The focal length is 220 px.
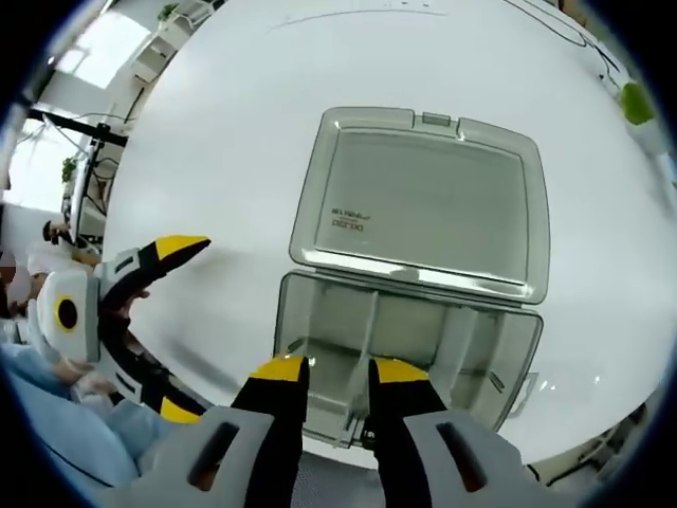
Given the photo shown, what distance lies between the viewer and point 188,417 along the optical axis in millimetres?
109

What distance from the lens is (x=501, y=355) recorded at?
0.123 meters

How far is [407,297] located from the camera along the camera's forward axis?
15.3cm

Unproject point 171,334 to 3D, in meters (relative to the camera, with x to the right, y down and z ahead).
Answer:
(-0.224, 0.100, 0.227)

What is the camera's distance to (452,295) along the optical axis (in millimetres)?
110

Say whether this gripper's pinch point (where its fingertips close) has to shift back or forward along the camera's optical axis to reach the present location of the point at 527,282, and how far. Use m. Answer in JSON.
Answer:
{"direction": "back", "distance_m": 0.023}

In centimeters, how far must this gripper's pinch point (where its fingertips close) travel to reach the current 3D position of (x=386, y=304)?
5.3

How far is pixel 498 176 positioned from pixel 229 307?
25.1 centimetres

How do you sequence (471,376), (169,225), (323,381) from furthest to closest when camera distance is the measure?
(169,225), (323,381), (471,376)

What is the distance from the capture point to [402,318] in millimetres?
153

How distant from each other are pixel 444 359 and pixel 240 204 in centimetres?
22.1

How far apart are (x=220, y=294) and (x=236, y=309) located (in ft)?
0.081

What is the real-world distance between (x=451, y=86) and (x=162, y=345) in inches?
18.72

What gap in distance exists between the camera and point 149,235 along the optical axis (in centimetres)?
24.8

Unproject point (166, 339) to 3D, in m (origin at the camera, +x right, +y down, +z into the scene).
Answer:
(-0.242, 0.111, 0.232)

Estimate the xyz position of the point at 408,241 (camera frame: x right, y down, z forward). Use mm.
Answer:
(41, -11, 128)

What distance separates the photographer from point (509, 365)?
10.6cm

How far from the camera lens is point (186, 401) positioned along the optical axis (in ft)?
0.397

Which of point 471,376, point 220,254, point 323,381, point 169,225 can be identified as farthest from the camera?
point 169,225

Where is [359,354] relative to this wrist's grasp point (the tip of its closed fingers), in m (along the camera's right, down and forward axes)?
(0.011, 0.010, 0.035)

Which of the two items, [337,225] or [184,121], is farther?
[184,121]

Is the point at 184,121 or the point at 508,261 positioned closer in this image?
the point at 508,261

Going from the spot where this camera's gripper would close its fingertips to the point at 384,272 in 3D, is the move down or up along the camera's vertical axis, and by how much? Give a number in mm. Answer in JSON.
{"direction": "up", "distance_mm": 55}

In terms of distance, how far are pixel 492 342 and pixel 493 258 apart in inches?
2.72

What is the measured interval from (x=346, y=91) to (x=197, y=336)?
0.999ft

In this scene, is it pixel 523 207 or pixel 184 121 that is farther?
pixel 184 121

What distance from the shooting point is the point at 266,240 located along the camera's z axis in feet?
0.610
